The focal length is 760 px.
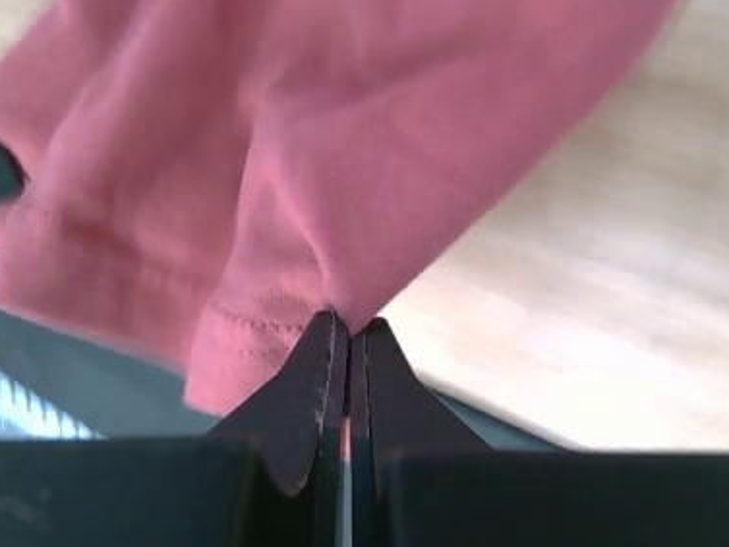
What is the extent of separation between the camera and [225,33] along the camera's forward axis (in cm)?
22.1

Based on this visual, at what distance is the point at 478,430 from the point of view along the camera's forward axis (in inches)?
9.81

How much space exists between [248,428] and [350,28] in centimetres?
15.2

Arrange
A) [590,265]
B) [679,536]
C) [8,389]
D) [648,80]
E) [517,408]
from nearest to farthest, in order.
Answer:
[679,536] < [648,80] < [590,265] < [517,408] < [8,389]

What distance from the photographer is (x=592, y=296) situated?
0.216 m

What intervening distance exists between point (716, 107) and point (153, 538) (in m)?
0.184

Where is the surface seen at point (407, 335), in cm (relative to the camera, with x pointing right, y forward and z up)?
(1.4, 25.3, -2.0)

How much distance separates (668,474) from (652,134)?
0.570 feet

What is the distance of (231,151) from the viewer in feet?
0.746

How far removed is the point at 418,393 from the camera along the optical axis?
101mm

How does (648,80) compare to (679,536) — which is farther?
(648,80)

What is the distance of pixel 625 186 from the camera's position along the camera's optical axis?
0.655ft

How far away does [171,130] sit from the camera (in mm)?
223

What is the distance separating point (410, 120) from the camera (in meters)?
0.205

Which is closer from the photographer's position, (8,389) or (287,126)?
(287,126)

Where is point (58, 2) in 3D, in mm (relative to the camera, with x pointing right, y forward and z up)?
(-96, 232, 85)

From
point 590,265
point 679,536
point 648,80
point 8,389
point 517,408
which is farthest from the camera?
point 8,389

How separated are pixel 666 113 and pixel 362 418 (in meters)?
0.134

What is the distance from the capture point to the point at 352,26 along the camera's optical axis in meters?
0.212

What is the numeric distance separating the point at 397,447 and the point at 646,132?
0.141 metres

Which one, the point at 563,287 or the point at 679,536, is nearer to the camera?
the point at 679,536

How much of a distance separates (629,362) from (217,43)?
15.2 centimetres

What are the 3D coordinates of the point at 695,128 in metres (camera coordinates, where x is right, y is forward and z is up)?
(0.082, 0.186, 0.036)
